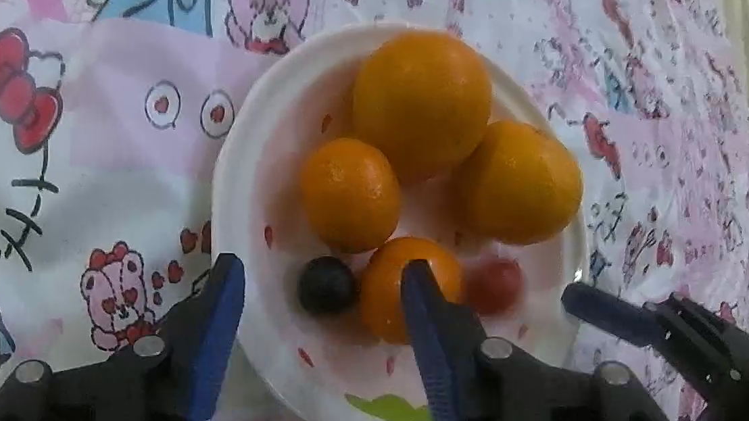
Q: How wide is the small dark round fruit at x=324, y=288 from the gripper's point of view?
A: 2.2 cm.
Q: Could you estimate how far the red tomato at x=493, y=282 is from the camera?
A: 17.1 cm.
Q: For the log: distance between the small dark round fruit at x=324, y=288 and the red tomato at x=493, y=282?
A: 7.9 cm.
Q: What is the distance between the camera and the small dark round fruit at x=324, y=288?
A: 15.3 cm.
